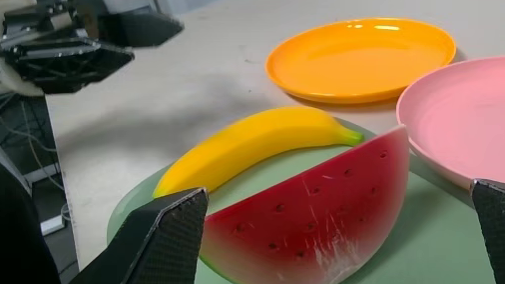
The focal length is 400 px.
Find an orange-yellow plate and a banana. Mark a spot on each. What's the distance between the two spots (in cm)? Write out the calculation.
Orange-yellow plate: pixel (355, 60), depth ≈ 42.7 cm
Banana: pixel (273, 132), depth ≈ 30.1 cm
Gap across the image ≈ 12.1 cm
Depth gap = 42.7 − 30.1 = 12.6 cm
Total distance = √(gap across the image² + depth gap²) = √(12.1² + 12.6²) = 17.5 cm
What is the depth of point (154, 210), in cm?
7.7
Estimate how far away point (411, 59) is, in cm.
40.2
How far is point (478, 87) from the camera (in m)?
0.324
